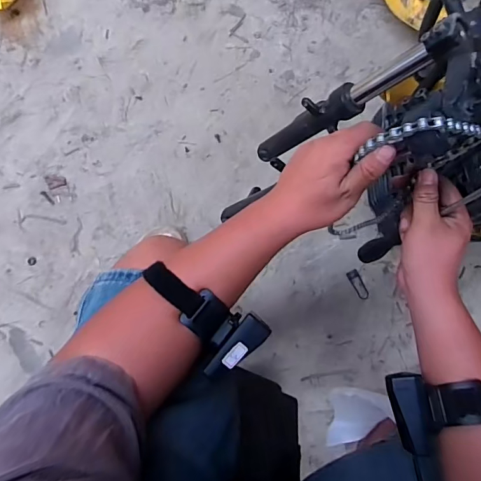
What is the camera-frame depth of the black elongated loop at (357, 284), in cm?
92.6
